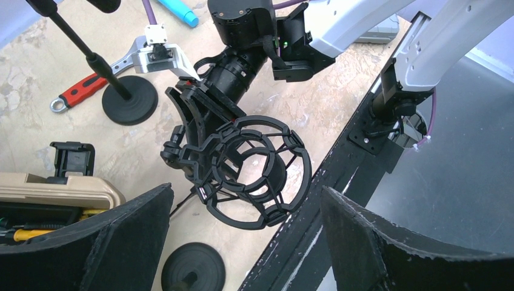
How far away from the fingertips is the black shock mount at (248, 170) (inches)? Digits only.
14.5

